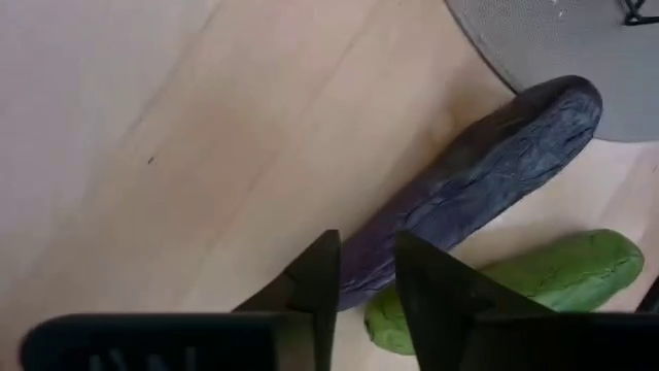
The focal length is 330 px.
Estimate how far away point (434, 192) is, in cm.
13.0
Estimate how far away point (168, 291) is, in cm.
12.4
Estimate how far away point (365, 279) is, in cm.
13.1
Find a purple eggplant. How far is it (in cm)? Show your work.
Location: (513, 149)
Edge pixels: (439, 158), (484, 223)
Size in the image = sqrt((484 - 439)**2 + (223 - 158)**2) = 79 px
Physical size ~ 3.2 cm
Depth = focal length * physical size / size in the image = 330 * 3.2 / 79 = 13.4 cm
